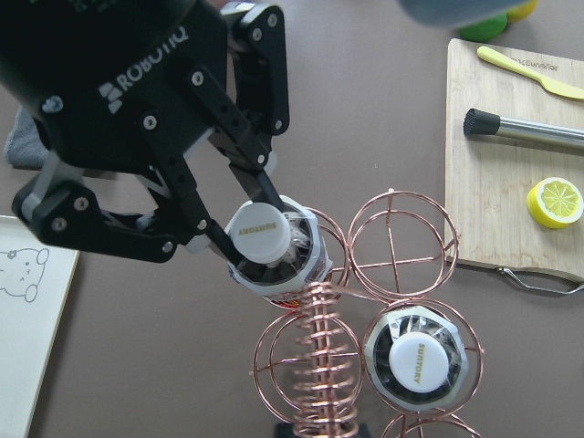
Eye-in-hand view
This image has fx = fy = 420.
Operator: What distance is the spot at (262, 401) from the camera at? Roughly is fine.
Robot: 43 centimeters
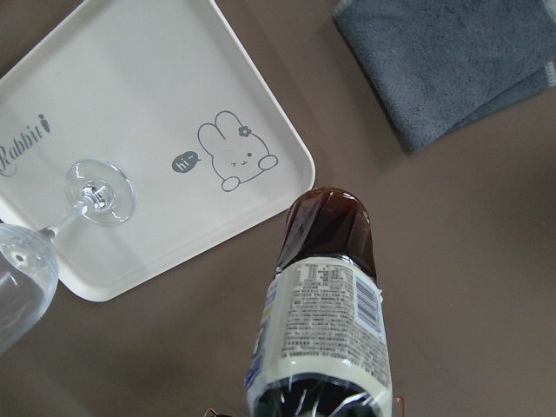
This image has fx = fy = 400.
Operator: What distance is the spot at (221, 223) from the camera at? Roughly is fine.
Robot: 38 centimeters
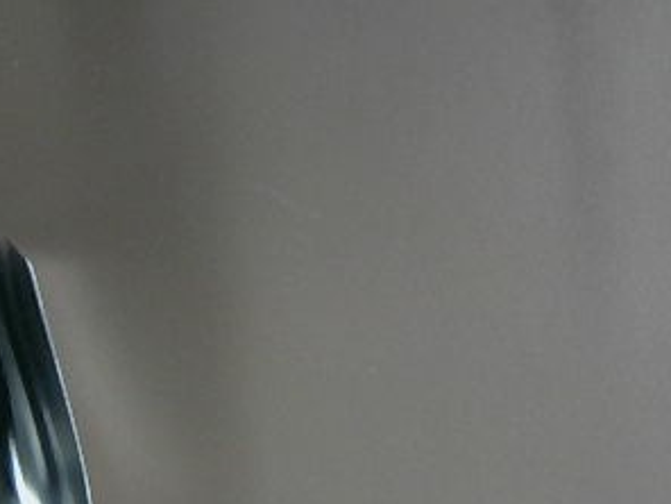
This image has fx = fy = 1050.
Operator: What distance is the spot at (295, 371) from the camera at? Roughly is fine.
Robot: 33 centimeters
